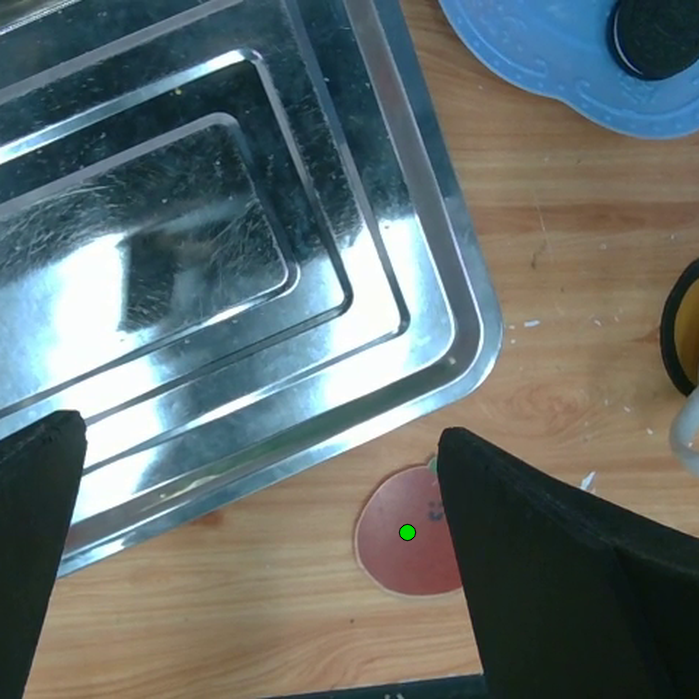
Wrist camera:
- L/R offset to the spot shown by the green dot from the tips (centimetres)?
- 7.9 centimeters to the right
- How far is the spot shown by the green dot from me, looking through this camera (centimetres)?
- 34.6 centimeters
